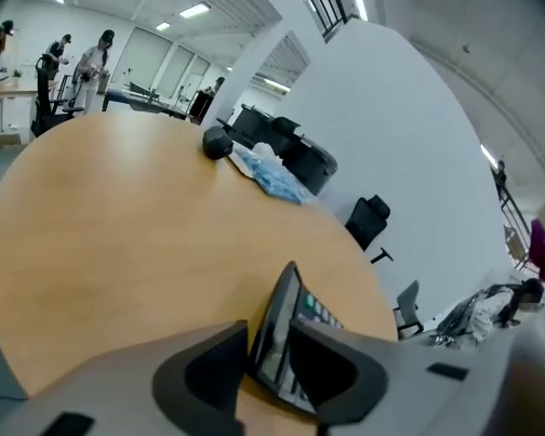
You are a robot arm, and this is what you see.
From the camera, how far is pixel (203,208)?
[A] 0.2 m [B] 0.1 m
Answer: A
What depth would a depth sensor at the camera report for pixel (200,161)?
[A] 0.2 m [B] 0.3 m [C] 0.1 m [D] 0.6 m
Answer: B
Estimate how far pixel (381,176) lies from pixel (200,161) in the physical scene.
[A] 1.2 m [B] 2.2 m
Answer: B
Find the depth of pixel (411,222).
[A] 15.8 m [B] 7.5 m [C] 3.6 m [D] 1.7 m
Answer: D
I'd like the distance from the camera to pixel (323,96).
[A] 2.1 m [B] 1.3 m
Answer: A
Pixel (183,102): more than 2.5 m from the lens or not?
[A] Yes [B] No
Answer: A
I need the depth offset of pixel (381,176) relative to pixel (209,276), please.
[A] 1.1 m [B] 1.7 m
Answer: B
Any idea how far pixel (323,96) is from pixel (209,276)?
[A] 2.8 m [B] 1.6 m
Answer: A
